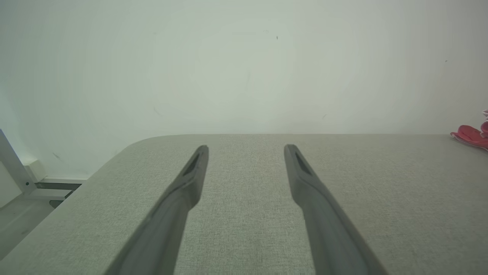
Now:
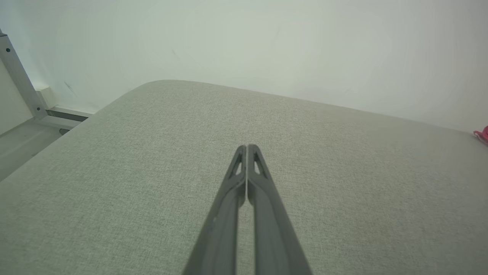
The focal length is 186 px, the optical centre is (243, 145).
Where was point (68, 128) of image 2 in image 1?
[58, 198]
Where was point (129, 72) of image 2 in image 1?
[115, 134]
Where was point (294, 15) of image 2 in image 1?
[258, 62]
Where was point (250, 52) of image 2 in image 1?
[226, 99]
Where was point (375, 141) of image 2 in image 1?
[354, 165]
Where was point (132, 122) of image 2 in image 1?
[117, 190]
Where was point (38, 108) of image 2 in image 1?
[27, 183]
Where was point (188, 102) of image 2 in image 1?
[171, 159]
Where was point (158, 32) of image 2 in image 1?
[139, 95]
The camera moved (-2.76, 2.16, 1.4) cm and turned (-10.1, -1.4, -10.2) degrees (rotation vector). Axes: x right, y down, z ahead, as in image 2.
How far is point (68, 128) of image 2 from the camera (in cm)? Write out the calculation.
In image 1: (58, 198)
Lens distortion: too large to triangulate
Estimated depth ≈ 73.4 cm
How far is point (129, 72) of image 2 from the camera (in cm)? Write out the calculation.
In image 1: (115, 134)
Lens distortion: small
With the camera's turn undone = (115, 134) rotated by (10.1, 1.4, 10.2) degrees = (124, 78)
Parallax in y = 78 - 72 = 6 px, too small to triangulate
Estimated depth ≈ 67.9 cm
